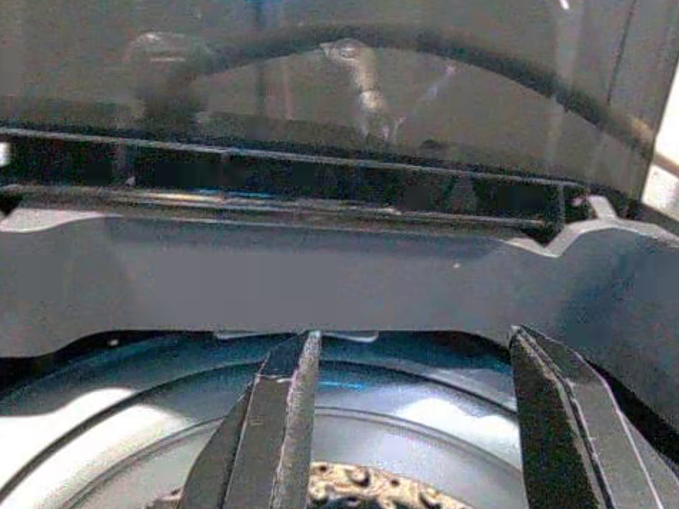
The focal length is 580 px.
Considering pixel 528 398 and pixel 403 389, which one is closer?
pixel 528 398

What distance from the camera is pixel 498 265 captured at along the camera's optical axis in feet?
1.092

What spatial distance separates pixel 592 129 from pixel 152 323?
280 millimetres

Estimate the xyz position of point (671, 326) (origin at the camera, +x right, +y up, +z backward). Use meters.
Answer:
(0.180, -0.039, -0.313)

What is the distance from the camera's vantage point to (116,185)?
281 millimetres

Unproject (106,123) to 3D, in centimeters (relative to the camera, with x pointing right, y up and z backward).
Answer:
(-11.2, 6.3, -28.3)

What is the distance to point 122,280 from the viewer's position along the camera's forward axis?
0.286m

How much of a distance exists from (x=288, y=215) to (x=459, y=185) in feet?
0.334

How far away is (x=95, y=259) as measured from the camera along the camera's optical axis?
275mm

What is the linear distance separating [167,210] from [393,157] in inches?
4.88

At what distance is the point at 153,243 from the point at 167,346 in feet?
0.286

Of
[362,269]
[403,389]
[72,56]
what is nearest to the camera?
[72,56]

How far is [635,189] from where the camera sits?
0.361 m

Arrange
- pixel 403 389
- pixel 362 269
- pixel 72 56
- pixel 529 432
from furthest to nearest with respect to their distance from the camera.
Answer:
pixel 403 389
pixel 362 269
pixel 72 56
pixel 529 432

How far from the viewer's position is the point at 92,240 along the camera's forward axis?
271 millimetres

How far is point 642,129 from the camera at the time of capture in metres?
0.356

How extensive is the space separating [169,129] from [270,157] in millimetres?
52

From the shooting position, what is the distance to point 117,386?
32.8 cm

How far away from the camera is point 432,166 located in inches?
13.24

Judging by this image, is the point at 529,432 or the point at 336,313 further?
the point at 336,313

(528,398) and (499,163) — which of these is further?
(499,163)

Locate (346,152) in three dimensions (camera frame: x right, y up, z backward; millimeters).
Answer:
(4, 55, -315)

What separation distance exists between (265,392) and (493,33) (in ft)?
0.961
